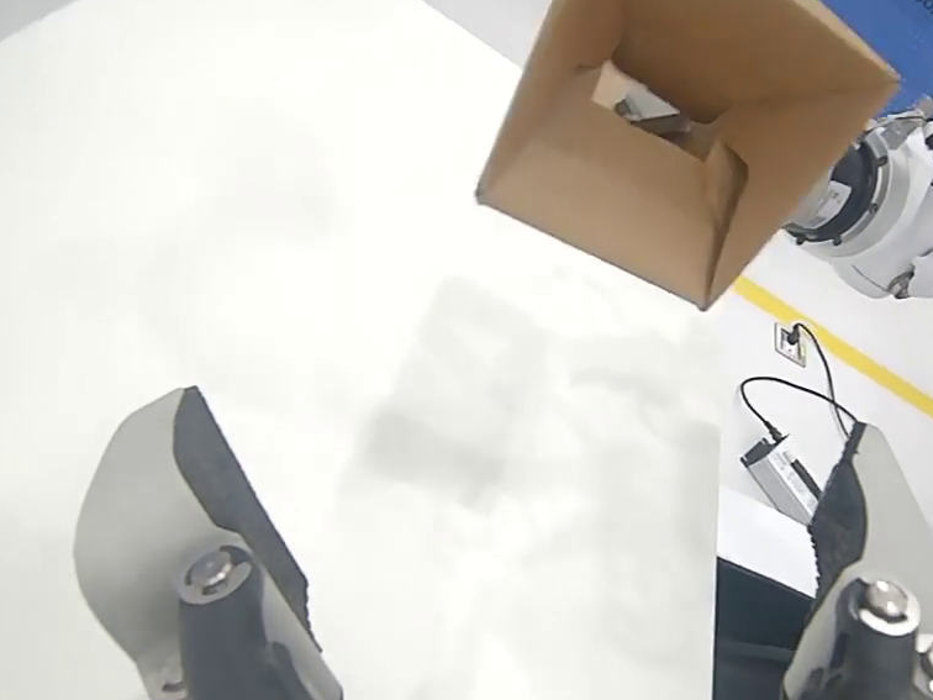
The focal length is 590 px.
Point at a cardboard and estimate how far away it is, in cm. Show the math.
Pixel: (665, 1)
Edges: (541, 28), (831, 166)
Apparent span = √((831 - 541)² + (166 - 28)²) = 321 px
Real span ≈ 8.1 cm
Distance from the camera = focal length · real span / apparent span = 590 · 8.1 / 321 = 14.9 cm
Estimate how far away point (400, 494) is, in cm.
34.9
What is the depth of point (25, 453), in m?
0.261
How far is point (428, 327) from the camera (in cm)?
42.0
